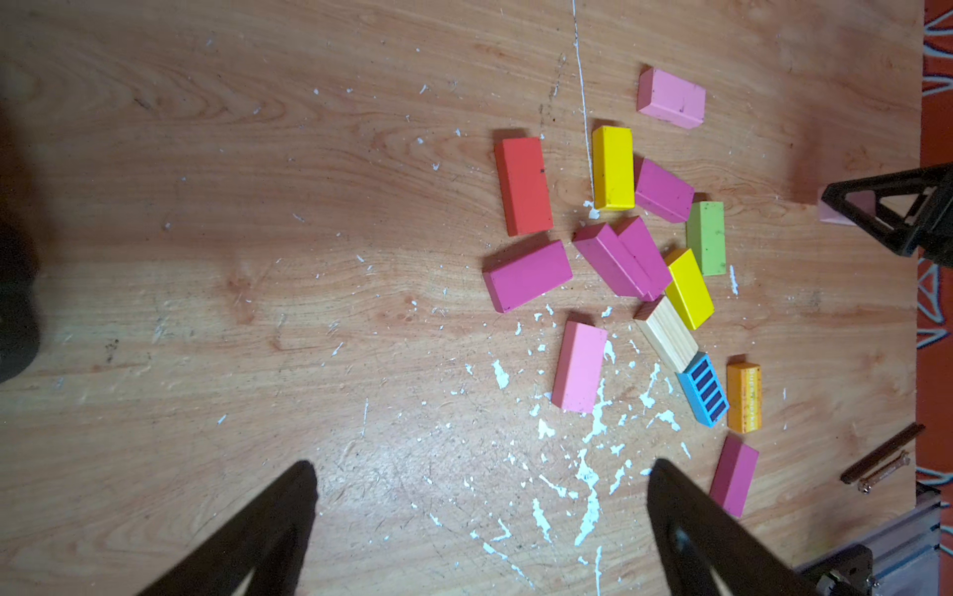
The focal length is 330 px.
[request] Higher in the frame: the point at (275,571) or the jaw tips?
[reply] the jaw tips
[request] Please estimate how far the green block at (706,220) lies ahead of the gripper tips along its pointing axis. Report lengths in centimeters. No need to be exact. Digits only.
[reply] 22
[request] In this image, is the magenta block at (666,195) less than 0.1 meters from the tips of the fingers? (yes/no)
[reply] no
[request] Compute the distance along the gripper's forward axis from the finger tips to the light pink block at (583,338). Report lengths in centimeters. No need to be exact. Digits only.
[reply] 14
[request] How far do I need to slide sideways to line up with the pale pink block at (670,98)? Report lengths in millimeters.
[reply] right: 153
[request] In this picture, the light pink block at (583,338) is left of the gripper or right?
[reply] right
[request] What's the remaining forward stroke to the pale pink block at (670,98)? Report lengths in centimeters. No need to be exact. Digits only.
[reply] 24
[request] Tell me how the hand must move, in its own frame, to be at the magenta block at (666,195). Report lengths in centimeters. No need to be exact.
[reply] right: 15 / up: 3 / forward: 21
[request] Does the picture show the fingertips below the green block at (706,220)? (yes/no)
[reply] yes
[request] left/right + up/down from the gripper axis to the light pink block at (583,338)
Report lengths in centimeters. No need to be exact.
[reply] right: 7 / down: 5
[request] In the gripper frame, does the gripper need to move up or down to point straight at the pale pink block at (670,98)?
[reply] up
